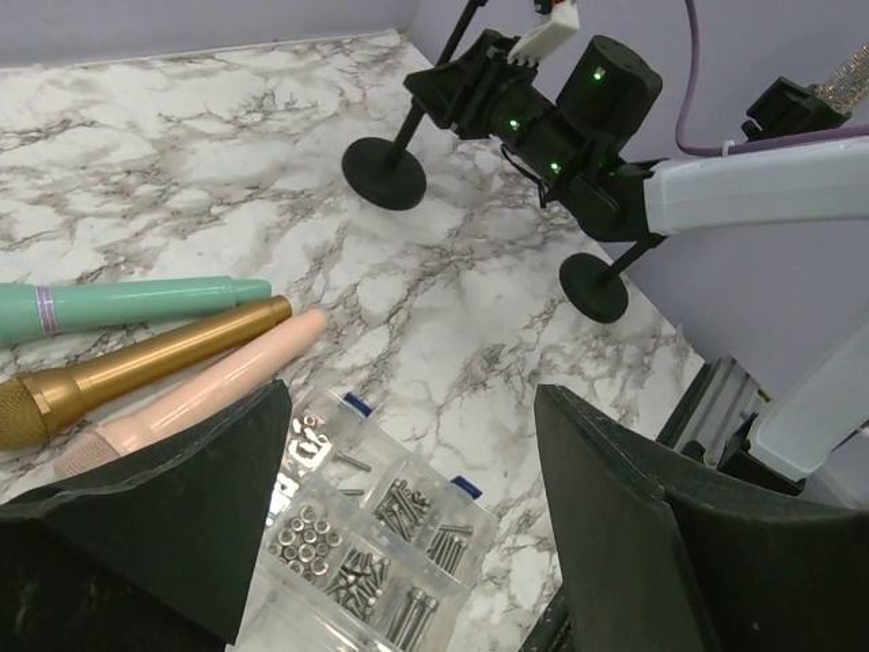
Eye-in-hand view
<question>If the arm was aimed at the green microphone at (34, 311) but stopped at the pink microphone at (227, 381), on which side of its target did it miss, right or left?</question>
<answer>Right.</answer>
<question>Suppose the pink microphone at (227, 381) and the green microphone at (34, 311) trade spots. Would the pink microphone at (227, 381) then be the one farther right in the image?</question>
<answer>No.</answer>
